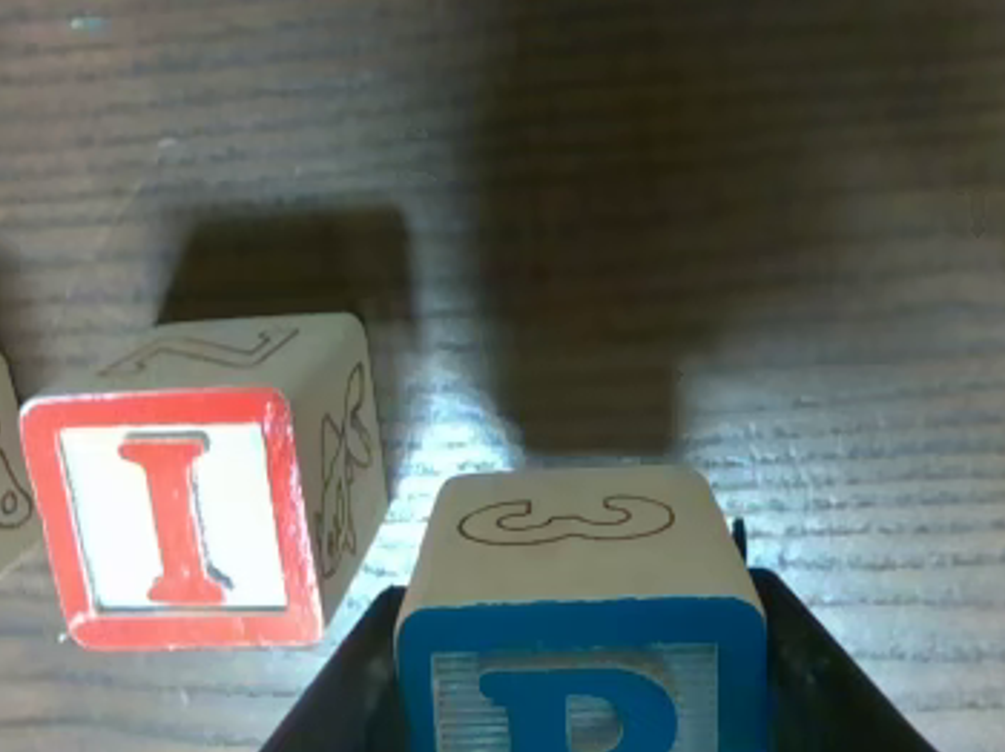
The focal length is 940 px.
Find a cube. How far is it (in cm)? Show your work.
Pixel: (581, 635)
Edge pixels: (397, 657), (765, 657)
Apparent size = 765 − 397 = 368 px
Actual size ≈ 3.0 cm
Depth = focal length × actual size / apparent size = 940 × 3.0 / 368 = 7.7 cm
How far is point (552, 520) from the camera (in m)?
0.090
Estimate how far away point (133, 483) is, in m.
0.100
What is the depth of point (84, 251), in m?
0.125
